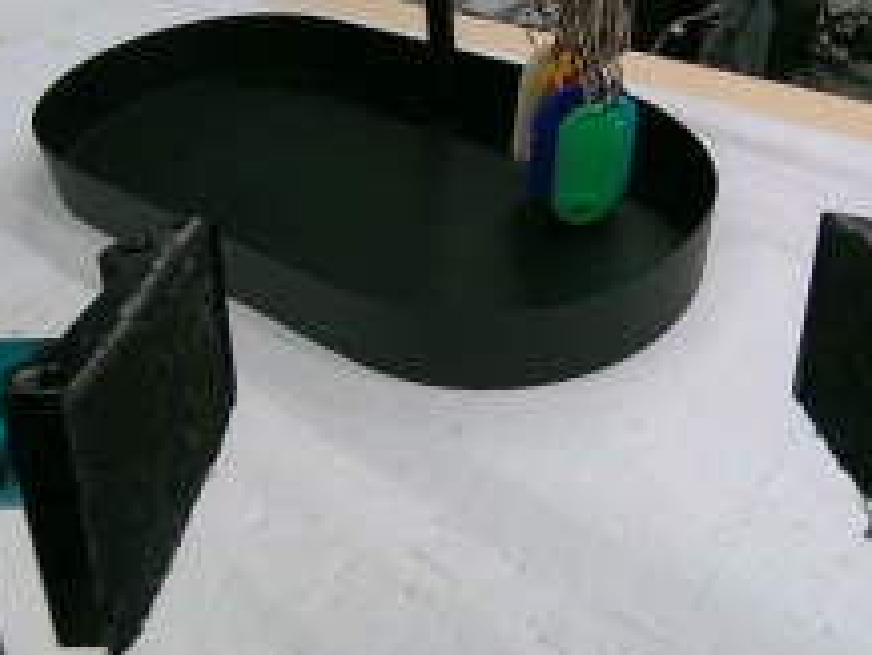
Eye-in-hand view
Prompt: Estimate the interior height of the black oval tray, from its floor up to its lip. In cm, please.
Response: About 2.8 centimeters

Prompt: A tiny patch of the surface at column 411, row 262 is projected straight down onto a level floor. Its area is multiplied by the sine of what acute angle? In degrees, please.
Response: About 90°

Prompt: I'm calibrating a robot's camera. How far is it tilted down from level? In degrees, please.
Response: About 40°

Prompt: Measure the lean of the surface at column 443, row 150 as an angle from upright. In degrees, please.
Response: About 89°

